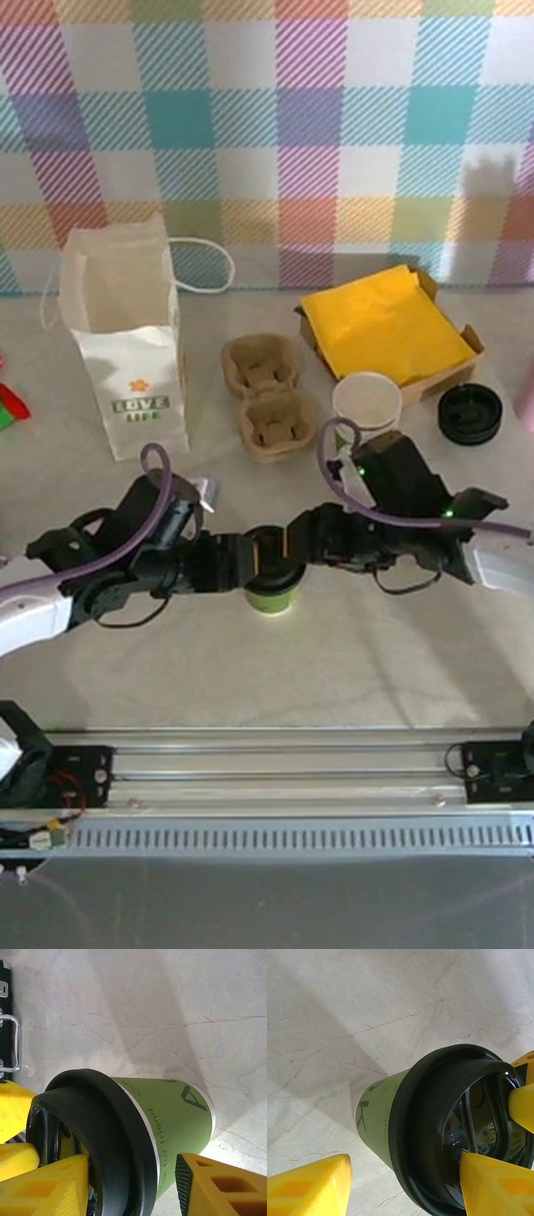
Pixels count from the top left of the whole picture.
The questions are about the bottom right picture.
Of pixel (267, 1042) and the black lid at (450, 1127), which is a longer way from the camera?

Pixel (267, 1042).

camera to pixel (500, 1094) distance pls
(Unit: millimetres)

111 mm.

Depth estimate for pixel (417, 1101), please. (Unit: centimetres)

10 cm.

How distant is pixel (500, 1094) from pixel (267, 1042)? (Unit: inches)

6 in.

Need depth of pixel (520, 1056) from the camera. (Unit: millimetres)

314 mm.

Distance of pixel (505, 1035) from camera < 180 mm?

No.

